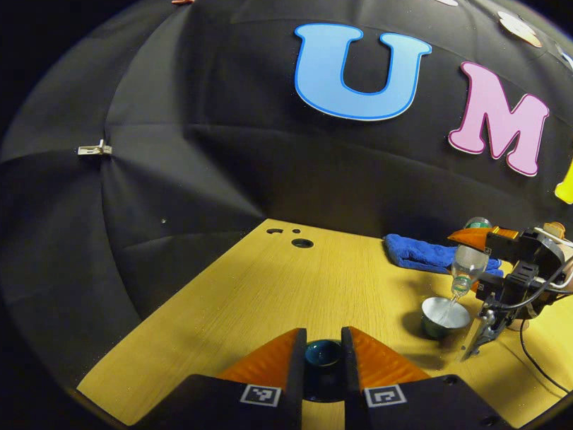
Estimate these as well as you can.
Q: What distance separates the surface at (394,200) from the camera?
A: 21.3 in
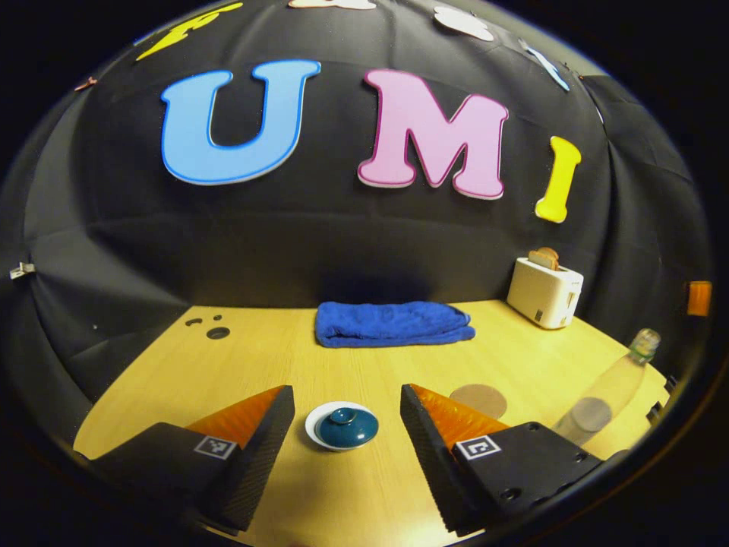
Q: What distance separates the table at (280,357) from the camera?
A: 15.6 in
